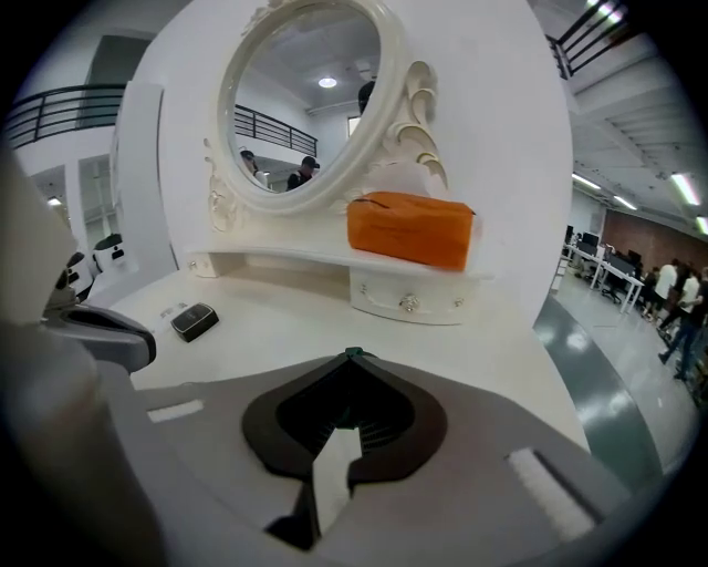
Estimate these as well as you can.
camera proximity the surface at column 456, row 370 vs the surface at column 329, row 207: The surface at column 456, row 370
camera proximity the surface at column 424, row 199 vs the surface at column 290, row 226: The surface at column 424, row 199
camera proximity the surface at column 309, row 327 vs the surface at column 323, row 188: The surface at column 309, row 327
range to the surface at column 253, row 291: 0.315 m
straight-line distance the surface at column 424, row 199 to the surface at column 456, row 370: 0.190 m
